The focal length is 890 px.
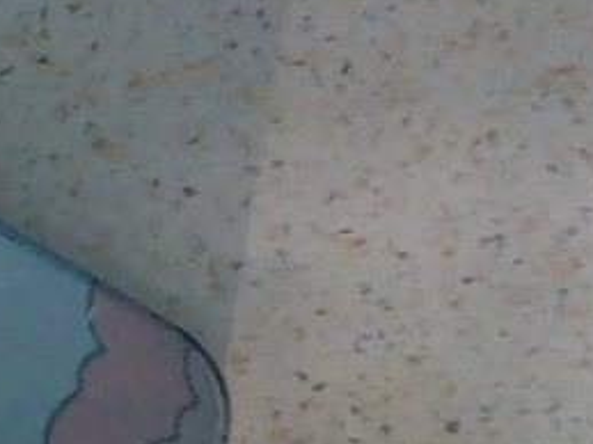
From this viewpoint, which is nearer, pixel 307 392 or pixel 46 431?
pixel 46 431

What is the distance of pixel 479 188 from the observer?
0.677ft

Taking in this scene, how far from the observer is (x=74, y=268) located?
0.13 meters

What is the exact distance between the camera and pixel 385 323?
202mm

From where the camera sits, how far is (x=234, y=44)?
0.677 ft

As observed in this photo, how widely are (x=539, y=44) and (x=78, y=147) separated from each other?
4.31 inches

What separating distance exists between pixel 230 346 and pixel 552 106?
94mm

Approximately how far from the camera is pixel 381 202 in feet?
0.67

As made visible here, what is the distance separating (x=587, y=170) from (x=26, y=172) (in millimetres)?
128

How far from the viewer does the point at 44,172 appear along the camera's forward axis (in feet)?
0.66

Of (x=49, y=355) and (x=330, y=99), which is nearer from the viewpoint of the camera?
(x=49, y=355)

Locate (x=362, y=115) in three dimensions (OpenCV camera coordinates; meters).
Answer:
(0.016, -0.025, 0.206)

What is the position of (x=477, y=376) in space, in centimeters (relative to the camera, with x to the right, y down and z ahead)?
(4.2, 3.6, 20.2)

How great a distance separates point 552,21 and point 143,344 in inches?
5.40

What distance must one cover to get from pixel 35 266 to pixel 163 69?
90 mm

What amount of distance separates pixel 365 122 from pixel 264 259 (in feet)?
0.13

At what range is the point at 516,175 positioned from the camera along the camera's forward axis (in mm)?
207

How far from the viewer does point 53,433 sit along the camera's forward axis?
122 mm

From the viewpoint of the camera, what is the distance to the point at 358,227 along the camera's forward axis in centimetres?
20.4

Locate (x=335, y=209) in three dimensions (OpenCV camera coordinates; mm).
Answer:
(9, -3, 204)
